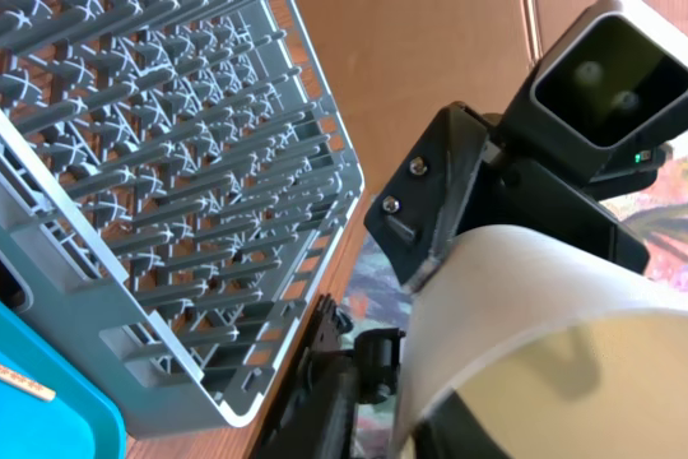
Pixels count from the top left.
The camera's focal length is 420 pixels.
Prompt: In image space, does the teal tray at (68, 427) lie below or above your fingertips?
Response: Below

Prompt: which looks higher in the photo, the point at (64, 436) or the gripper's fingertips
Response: The gripper's fingertips

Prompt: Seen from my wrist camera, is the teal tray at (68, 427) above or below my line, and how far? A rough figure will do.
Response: 191 millimetres down

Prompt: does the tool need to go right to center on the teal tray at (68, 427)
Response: No

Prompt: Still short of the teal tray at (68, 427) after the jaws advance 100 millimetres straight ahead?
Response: Yes

